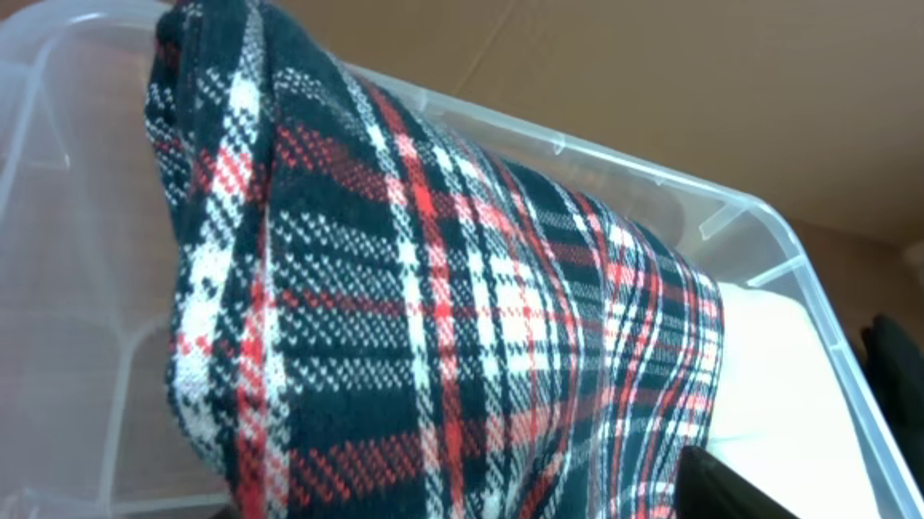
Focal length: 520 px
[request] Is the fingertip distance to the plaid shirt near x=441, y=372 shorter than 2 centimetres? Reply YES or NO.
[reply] NO.
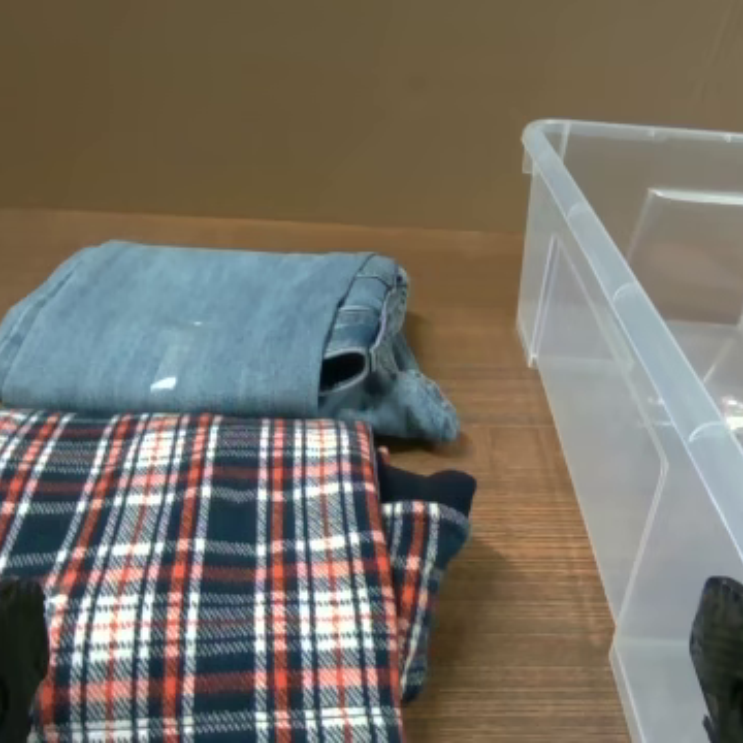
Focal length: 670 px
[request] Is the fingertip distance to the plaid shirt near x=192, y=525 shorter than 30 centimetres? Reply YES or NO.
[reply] YES.
